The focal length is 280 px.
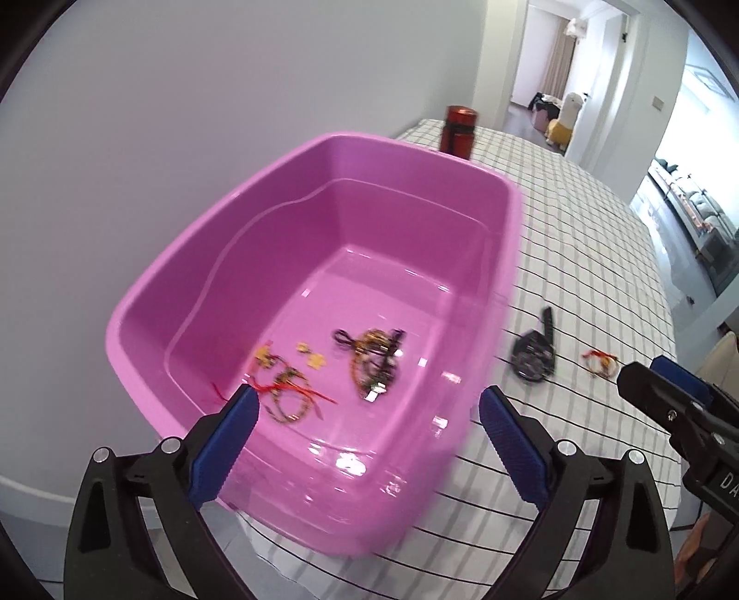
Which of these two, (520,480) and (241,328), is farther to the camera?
(241,328)

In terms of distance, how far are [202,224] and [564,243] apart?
62.4 cm

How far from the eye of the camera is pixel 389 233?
0.390 m

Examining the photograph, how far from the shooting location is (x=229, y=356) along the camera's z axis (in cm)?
29.3

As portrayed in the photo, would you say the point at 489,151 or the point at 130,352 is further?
the point at 489,151

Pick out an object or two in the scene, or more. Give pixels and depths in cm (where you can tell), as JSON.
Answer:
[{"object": "black watch", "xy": [534, 353], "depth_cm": 29.8}, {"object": "red bottle", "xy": [457, 132], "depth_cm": 44.6}, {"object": "red-cord bracelet", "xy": [287, 393]}, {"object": "pink plastic tub", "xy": [462, 166], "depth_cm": 27.3}]

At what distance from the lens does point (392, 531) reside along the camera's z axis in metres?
0.096

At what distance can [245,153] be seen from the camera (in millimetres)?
314

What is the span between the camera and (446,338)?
12.83 inches

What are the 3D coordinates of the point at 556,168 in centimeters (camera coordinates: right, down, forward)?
(61.8, -46.6, 70.5)

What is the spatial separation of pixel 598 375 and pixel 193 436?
487 mm

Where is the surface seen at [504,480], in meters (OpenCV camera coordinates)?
(0.156, 0.199, 0.257)

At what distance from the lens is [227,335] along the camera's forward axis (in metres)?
0.282

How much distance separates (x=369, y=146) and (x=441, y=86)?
92.7 centimetres

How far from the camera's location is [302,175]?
0.295m

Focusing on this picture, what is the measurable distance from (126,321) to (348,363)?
244mm

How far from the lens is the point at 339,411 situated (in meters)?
0.302
